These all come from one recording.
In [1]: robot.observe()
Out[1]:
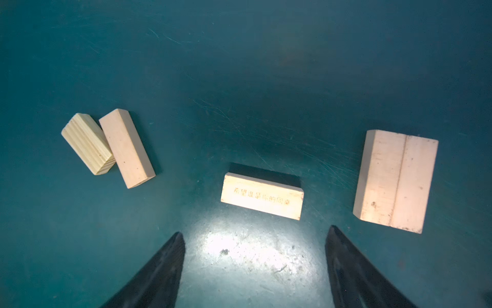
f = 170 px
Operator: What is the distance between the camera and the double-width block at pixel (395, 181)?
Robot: approximately 6 inches
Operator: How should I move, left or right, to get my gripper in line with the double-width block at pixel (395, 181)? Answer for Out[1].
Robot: right
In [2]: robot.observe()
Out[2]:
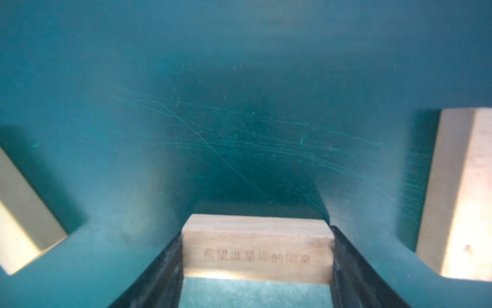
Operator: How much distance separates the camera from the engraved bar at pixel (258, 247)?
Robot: approximately 3 inches
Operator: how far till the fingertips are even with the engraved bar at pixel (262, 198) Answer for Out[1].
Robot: approximately 2 inches
